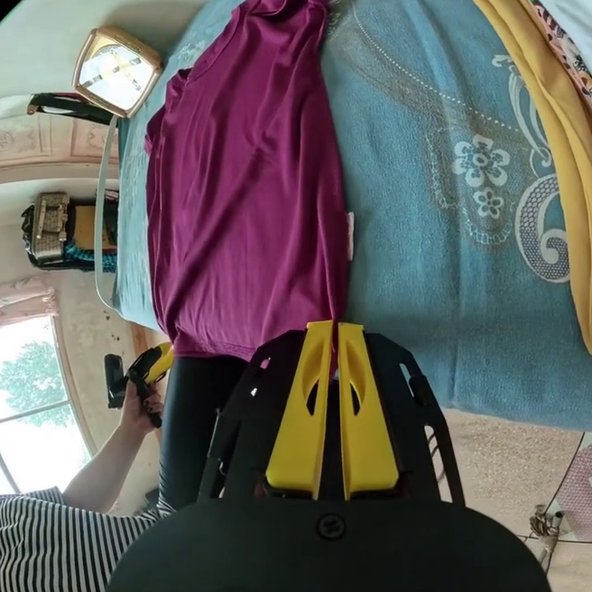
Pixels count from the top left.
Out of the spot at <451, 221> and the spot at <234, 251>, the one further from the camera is the spot at <234, 251>.
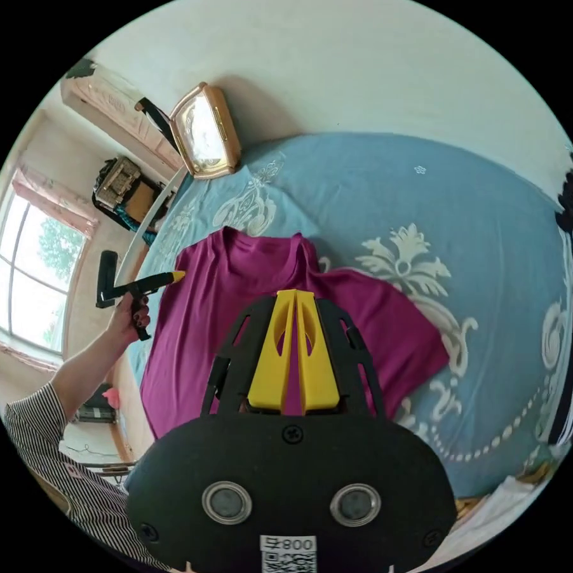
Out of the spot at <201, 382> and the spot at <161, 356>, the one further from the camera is the spot at <161, 356>.
